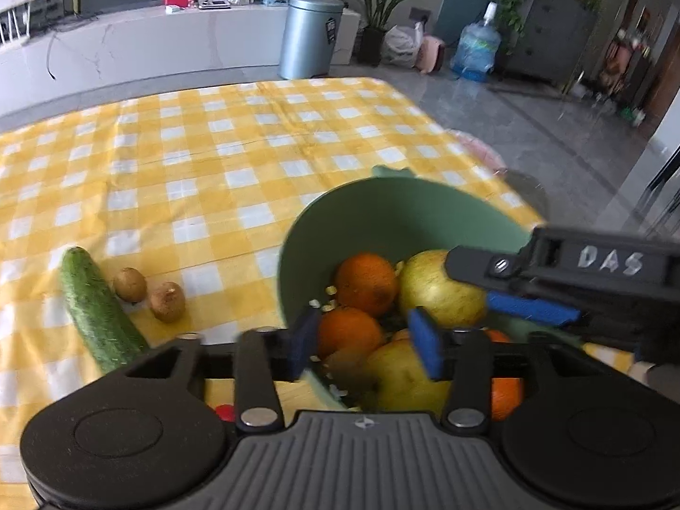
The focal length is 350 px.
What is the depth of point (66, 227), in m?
0.238
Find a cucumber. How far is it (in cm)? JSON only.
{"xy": [112, 338], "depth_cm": 16.2}
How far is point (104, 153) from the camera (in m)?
0.316
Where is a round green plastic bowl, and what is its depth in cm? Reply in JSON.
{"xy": [395, 215], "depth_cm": 26.8}
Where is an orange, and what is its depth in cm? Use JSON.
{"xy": [366, 283], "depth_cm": 23.4}
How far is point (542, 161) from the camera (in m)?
1.567
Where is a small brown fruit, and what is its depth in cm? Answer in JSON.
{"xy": [130, 285], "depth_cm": 20.7}
